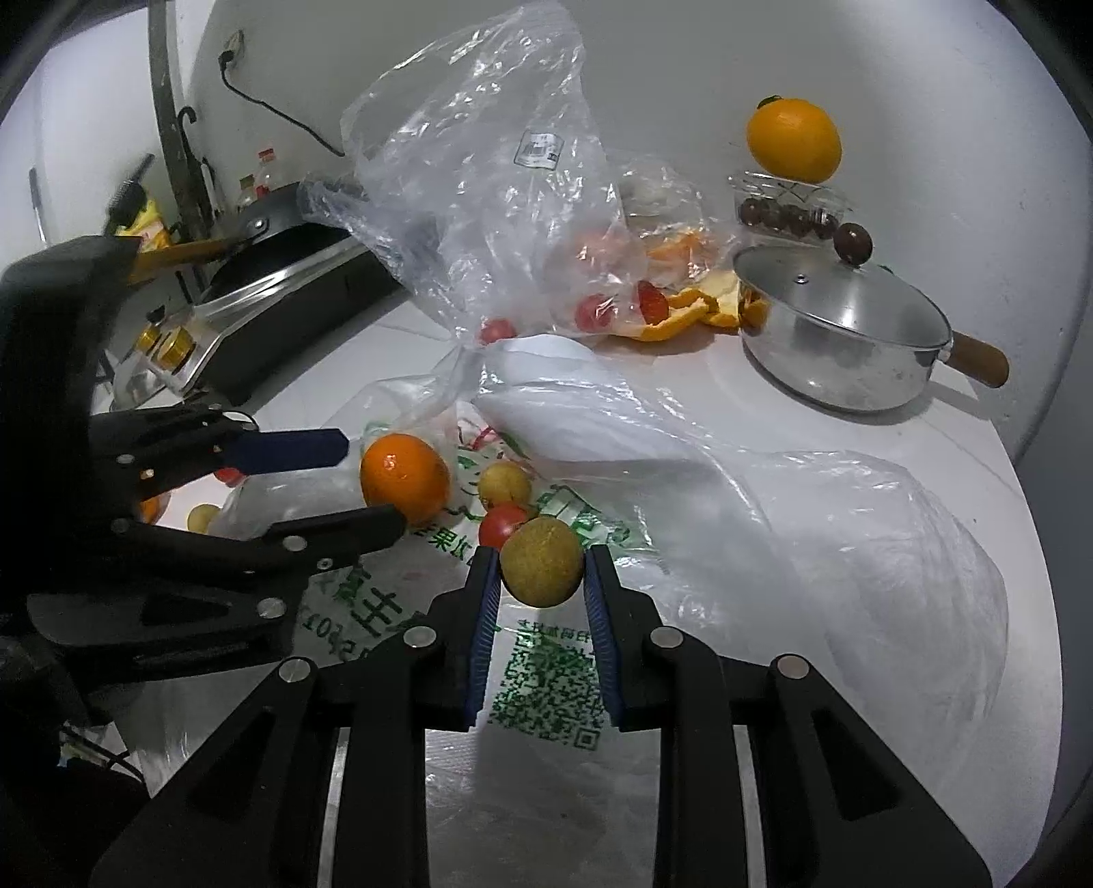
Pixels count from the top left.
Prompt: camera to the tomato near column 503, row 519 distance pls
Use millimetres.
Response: It's about 167 millimetres away.

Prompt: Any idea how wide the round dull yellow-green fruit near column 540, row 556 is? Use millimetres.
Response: Close to 25 millimetres.

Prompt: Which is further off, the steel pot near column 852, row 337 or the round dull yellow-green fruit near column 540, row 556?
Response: The steel pot is more distant.

